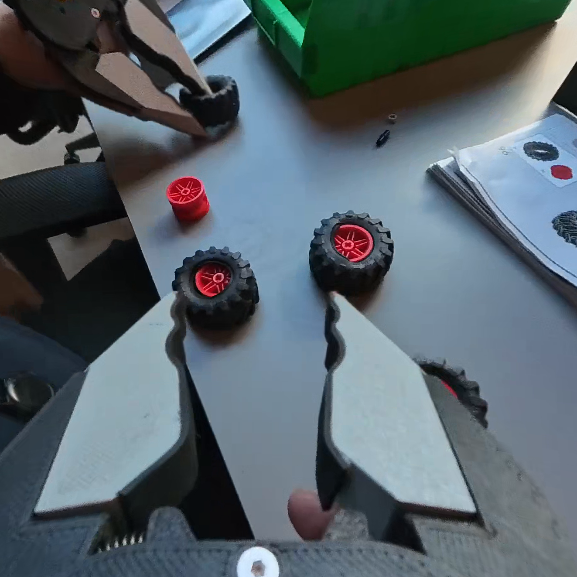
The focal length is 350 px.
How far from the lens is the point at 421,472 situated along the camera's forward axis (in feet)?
0.218

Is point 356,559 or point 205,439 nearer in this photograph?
point 356,559

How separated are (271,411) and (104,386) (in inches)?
5.41

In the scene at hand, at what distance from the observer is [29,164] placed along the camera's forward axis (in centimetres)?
148.0

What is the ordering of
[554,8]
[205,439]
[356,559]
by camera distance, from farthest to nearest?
[554,8] → [205,439] → [356,559]

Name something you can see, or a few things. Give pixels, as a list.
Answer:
- wheel [460, 385]

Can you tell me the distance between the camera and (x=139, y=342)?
98mm

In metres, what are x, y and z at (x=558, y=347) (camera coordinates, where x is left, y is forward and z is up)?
(-0.158, 0.222, -0.038)

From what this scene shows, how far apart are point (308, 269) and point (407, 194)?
104 millimetres

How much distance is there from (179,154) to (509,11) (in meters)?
0.338

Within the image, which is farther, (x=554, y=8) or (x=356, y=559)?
(x=554, y=8)

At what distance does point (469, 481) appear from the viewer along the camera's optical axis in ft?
0.215

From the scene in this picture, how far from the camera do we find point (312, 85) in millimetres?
358

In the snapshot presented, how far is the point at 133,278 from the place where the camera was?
0.407 m

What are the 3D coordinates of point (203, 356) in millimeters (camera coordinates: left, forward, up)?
(58, 225, -47)

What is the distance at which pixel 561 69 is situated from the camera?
0.376m

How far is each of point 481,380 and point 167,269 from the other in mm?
224

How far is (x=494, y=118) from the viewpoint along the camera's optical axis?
13.51 inches
